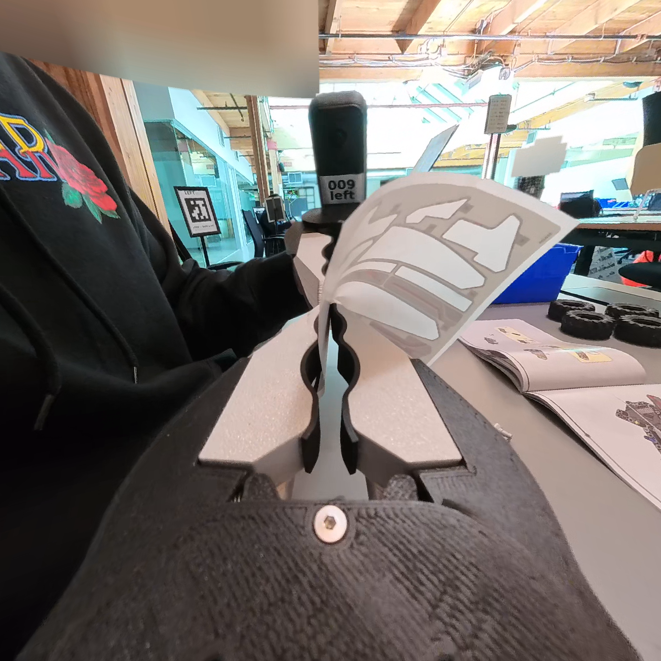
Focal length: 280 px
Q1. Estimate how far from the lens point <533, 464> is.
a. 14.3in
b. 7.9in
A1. b. 7.9in

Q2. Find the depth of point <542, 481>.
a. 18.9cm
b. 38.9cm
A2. a. 18.9cm

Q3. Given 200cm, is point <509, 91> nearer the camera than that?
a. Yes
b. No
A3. b. No

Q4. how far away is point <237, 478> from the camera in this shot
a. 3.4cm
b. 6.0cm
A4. b. 6.0cm

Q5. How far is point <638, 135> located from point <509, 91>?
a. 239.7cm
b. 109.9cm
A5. a. 239.7cm

